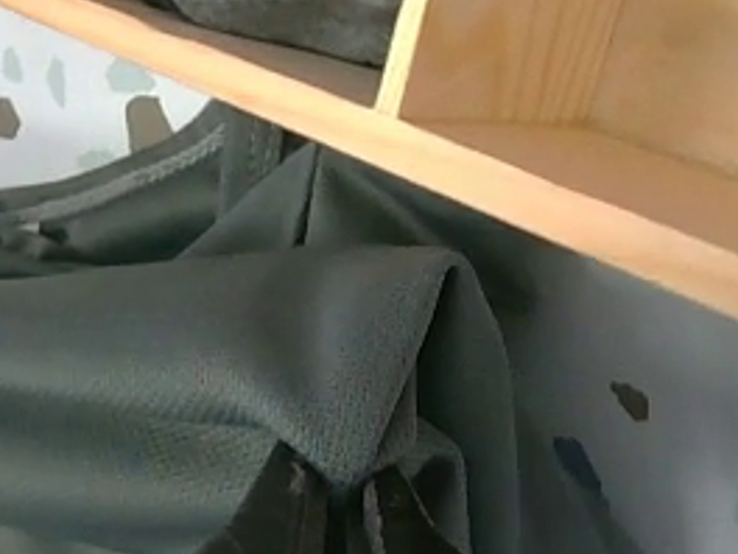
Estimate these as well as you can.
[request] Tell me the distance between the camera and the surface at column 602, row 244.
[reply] ~12.7 cm
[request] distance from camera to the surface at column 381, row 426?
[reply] ~12.8 cm
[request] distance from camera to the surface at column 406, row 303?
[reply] ~13.7 cm
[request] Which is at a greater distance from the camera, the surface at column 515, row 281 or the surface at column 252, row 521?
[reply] The surface at column 515, row 281
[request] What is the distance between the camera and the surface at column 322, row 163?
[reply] ~18.9 cm
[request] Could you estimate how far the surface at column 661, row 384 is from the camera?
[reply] ~18.0 cm
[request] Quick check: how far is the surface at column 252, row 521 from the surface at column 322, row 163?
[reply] ~9.3 cm
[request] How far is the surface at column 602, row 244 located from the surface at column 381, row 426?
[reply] ~3.3 cm
